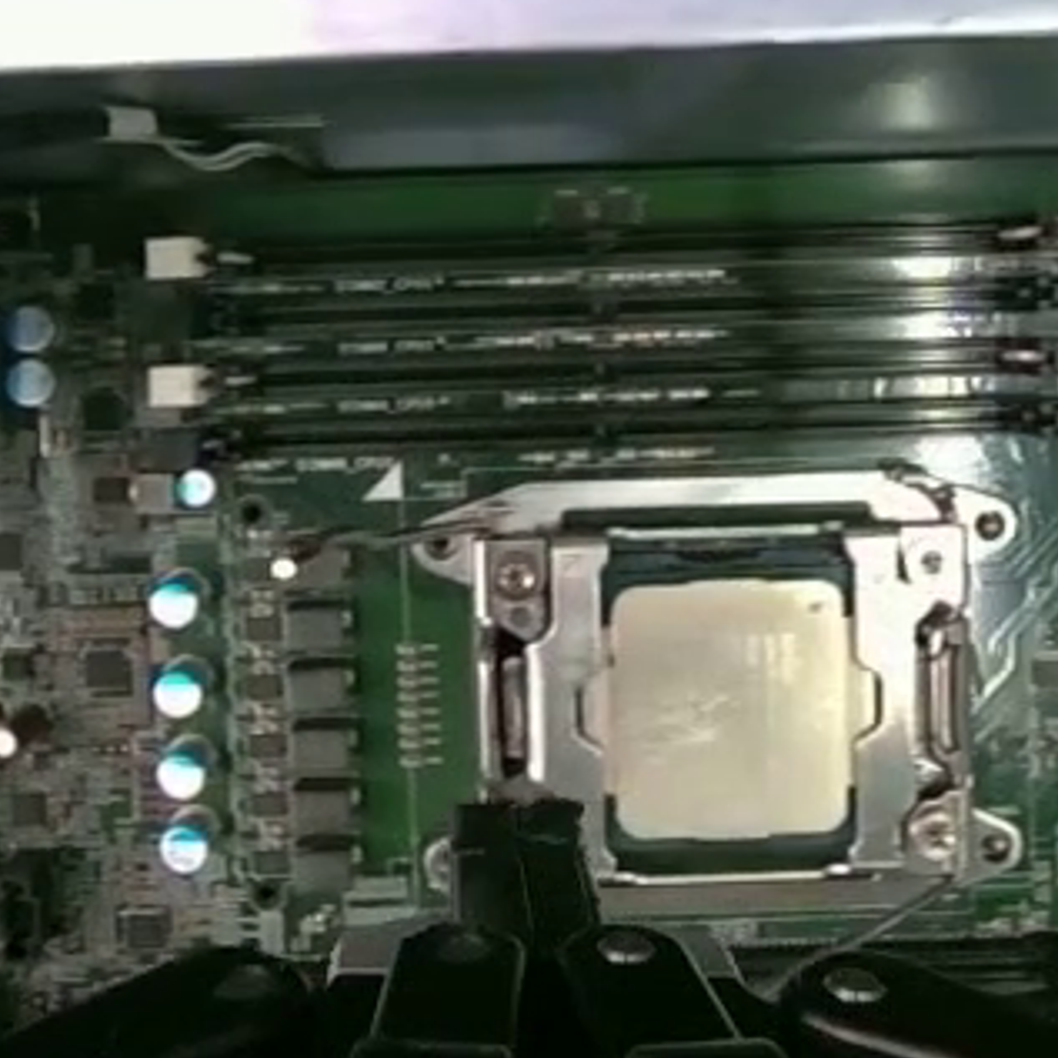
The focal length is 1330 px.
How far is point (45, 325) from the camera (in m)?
0.22
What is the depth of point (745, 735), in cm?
22.2
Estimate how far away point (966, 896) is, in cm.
23.0
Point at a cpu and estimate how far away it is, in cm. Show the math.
Position in the image: (722, 689)
Endpoints: (734, 579), (734, 842)
Apparent size = 842 - 579 = 263 px
Physical size: about 4.5 cm
Depth = focal length * physical size / apparent size = 1330 * 4.5 / 263 = 22.8 cm
